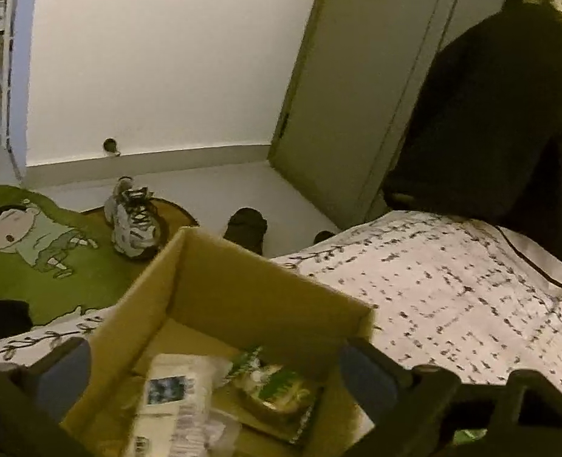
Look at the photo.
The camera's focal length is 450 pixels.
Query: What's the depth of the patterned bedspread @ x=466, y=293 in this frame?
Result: 51.1 cm
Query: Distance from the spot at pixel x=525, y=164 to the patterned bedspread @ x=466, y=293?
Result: 20.2 cm
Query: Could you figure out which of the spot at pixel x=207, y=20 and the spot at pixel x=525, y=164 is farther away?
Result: the spot at pixel x=207, y=20
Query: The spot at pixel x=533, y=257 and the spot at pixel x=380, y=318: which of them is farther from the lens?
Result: the spot at pixel x=533, y=257
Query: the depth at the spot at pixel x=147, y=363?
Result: 31.7 cm
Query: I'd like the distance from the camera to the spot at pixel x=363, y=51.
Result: 131.8 cm
